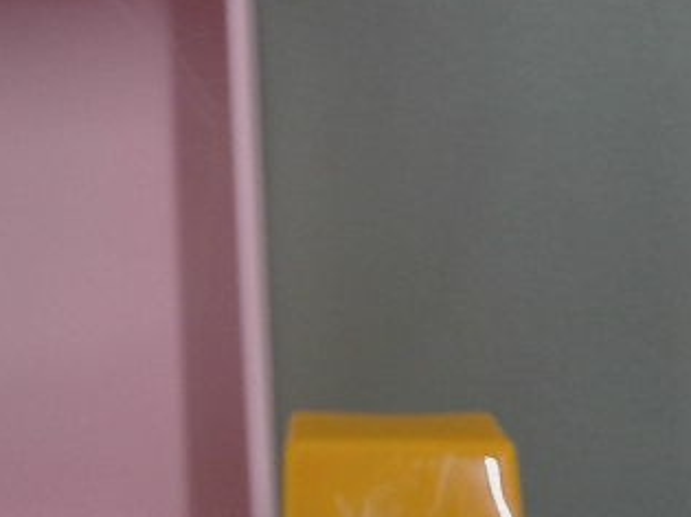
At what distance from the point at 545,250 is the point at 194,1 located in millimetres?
138

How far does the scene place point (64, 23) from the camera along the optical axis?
1.063ft

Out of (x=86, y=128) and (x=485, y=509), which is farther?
(x=86, y=128)

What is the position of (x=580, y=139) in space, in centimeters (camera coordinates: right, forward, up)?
(7.4, 32.0, 3.8)

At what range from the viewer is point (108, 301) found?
12.64 inches

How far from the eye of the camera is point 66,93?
323mm

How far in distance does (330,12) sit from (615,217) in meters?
0.111

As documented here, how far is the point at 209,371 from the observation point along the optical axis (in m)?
0.320

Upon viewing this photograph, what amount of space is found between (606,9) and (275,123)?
0.112m

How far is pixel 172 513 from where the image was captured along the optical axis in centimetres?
31.9

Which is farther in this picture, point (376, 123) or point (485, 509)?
point (376, 123)

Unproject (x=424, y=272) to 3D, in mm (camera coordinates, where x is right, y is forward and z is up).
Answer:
(25, 320, -4)

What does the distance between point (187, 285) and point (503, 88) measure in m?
0.118

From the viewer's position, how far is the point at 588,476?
318 mm

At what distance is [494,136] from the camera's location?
32.1cm

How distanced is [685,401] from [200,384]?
0.149 meters

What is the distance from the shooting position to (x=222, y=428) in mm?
319

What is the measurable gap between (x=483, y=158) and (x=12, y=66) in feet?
0.510

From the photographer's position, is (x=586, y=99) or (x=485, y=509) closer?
(x=485, y=509)

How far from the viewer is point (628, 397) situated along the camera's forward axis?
0.318 meters

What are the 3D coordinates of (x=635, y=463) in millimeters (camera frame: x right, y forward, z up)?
(88, 318, -62)
